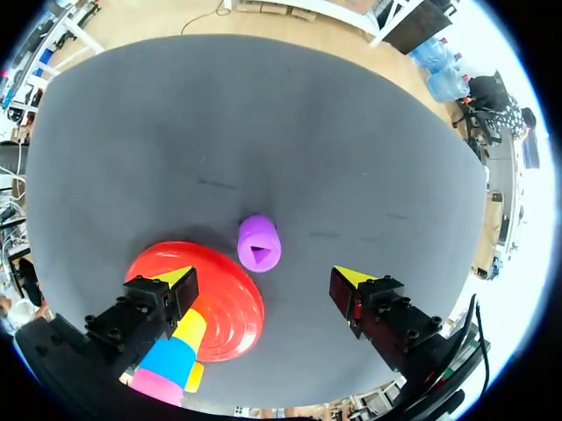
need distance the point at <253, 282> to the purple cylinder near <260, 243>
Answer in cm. about 8.2 centimeters
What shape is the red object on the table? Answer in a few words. Round, like a plate.
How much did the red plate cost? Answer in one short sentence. The photo can't show what the red plate cost, so I can't tell.
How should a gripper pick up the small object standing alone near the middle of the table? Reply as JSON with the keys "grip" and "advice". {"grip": "opposite sides", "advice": "Close the fingers gently around it and lift straight up."}
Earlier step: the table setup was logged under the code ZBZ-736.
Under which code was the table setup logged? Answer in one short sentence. The table setup was logged under the code ZBZ-736.
